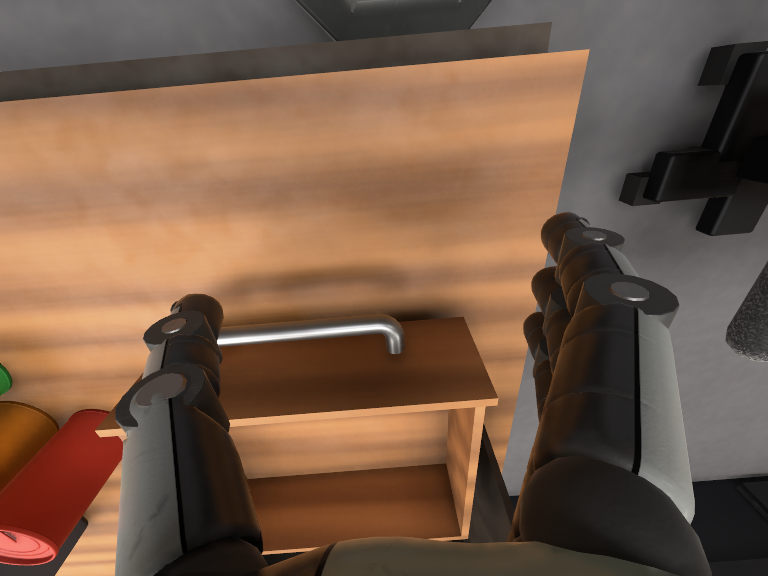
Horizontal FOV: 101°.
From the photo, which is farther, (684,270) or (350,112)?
(684,270)

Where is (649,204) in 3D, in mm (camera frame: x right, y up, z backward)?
(769, 242, -915)

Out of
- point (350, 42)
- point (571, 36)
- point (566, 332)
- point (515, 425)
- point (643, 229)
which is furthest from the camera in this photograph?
point (515, 425)

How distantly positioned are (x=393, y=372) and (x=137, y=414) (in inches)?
5.58

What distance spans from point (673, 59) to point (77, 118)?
47.06 inches

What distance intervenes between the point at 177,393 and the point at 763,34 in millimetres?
1371

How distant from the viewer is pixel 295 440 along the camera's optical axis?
0.985 ft

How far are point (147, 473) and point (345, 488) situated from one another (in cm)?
29.8

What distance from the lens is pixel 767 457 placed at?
1.758 meters

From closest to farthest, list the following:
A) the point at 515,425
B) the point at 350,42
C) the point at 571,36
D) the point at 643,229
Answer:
the point at 350,42 < the point at 571,36 < the point at 643,229 < the point at 515,425

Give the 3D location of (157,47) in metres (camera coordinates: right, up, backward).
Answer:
(-0.537, 0.570, -0.748)

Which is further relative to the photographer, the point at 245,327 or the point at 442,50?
the point at 442,50

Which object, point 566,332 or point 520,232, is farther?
point 520,232

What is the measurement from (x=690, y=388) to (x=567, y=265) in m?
1.957

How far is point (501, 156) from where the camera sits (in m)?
0.201

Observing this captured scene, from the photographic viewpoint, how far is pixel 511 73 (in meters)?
0.179

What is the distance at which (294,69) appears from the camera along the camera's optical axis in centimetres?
21.5

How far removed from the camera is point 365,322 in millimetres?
187

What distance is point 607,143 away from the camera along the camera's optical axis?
0.892m

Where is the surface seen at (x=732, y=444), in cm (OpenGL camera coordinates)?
(185.4, -83.3, -168.0)

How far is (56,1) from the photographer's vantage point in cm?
70.1

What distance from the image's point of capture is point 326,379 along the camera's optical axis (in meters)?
0.200

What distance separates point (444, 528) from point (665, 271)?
4.223 feet
